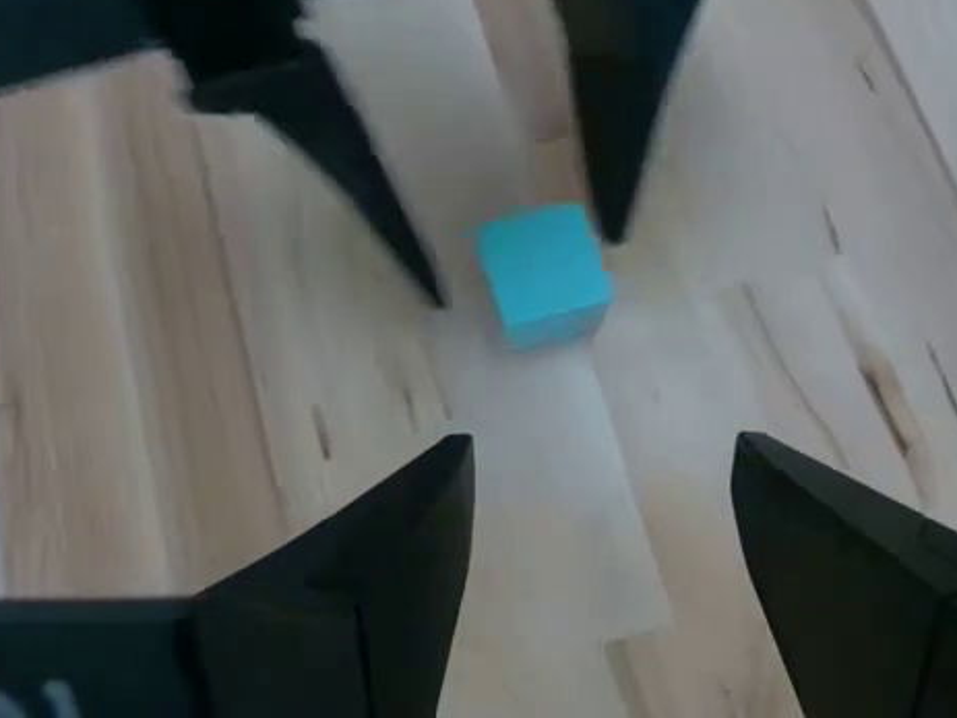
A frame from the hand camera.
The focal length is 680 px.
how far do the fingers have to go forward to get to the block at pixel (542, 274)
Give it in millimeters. About 76 mm along the axis.
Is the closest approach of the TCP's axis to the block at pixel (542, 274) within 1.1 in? yes
